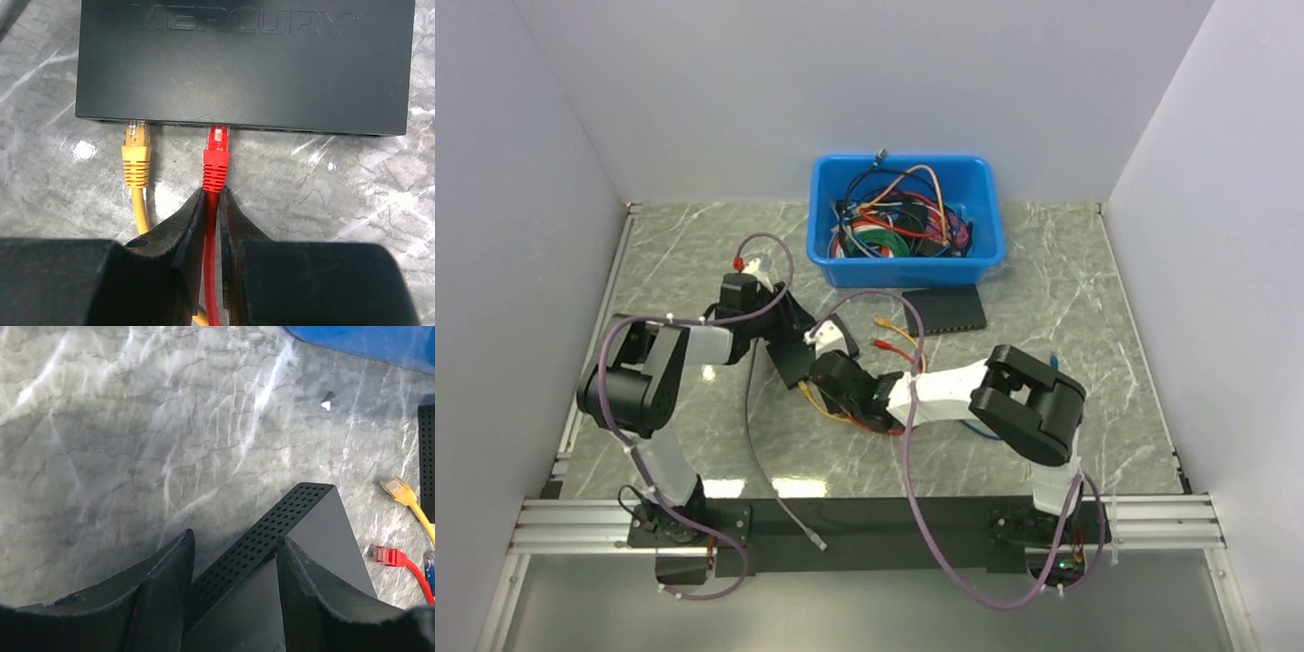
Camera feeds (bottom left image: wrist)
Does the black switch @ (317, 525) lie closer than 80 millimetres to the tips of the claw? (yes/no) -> Yes.
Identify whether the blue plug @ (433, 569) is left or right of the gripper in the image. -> Right.
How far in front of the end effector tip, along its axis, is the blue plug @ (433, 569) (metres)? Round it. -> 0.07 metres.
